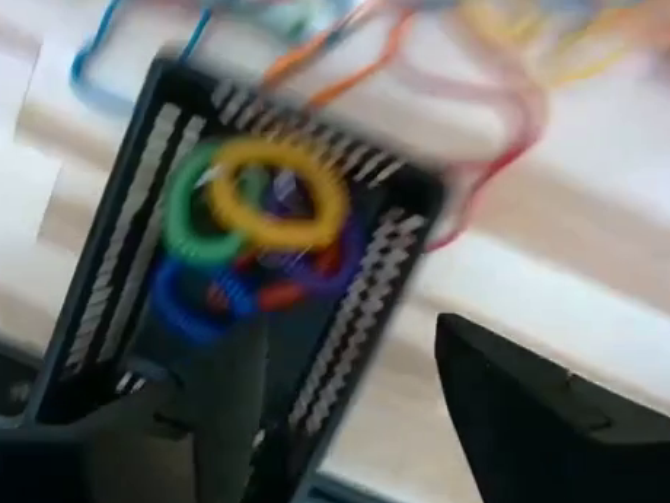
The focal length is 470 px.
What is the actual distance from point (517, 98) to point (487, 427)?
0.565 feet

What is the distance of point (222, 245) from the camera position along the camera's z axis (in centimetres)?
19.5

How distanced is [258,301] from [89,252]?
0.075 metres

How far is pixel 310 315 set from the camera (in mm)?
222

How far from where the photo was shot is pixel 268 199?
20.0 centimetres

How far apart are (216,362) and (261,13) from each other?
0.177m

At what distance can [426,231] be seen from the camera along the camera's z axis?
16.8cm

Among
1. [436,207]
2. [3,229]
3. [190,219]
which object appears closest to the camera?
[436,207]

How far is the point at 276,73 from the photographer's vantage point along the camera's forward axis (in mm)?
209

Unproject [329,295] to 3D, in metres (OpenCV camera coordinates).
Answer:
(-0.003, 0.020, 0.221)

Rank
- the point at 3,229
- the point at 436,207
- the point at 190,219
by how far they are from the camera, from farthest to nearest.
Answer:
the point at 3,229 > the point at 190,219 > the point at 436,207

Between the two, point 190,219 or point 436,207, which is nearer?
point 436,207

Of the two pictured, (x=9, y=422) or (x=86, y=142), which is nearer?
(x=9, y=422)

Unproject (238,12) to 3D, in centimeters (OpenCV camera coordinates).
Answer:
(-4.3, -10.5, 20.4)

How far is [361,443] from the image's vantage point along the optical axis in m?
0.238

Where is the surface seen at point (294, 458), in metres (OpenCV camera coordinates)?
(-0.017, 0.086, 0.195)

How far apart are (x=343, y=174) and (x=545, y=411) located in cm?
14.4

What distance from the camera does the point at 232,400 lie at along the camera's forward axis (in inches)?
2.98

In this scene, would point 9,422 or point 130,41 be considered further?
point 130,41

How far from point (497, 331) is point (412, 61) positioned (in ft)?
0.429

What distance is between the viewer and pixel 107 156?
21.2cm

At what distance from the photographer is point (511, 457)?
0.247ft

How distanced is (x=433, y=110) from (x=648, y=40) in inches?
3.79
